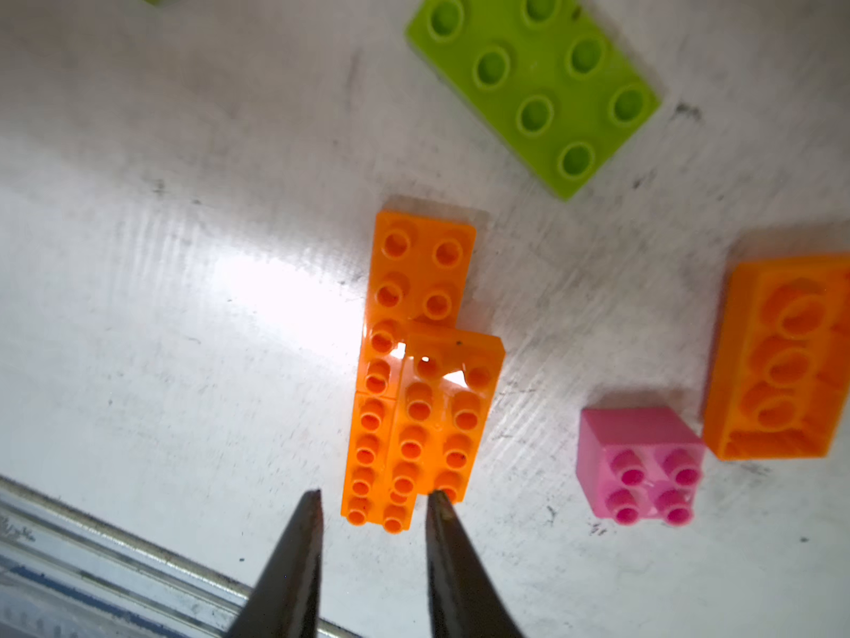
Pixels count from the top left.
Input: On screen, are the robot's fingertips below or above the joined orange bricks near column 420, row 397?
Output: Below
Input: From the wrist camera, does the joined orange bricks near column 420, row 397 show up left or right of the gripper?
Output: Right
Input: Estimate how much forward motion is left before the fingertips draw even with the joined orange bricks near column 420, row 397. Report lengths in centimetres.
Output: 3.2 centimetres
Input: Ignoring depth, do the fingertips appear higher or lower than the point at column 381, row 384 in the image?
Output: Lower
